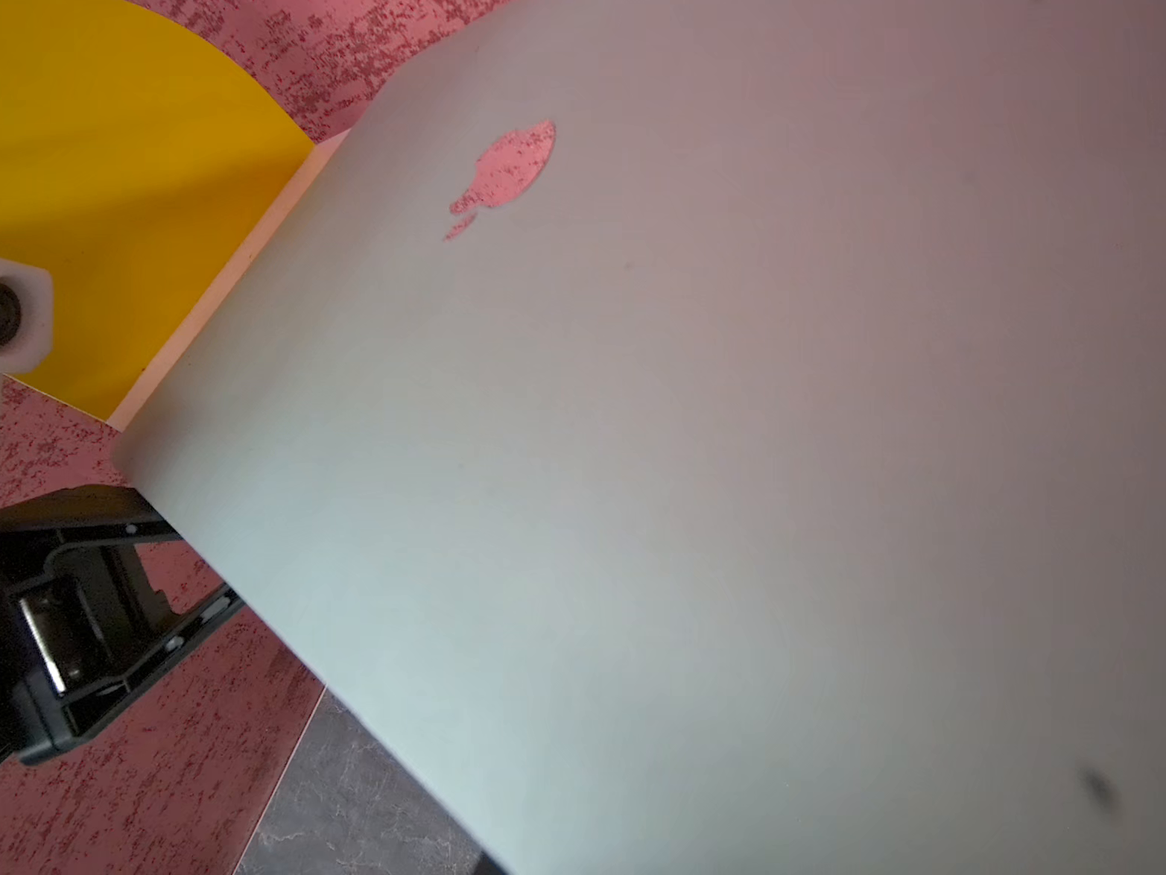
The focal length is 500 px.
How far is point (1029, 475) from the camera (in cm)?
4.4
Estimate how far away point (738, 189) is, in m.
0.081
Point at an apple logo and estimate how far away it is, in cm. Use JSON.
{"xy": [512, 162], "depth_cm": 13.2}
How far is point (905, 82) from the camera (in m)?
0.073
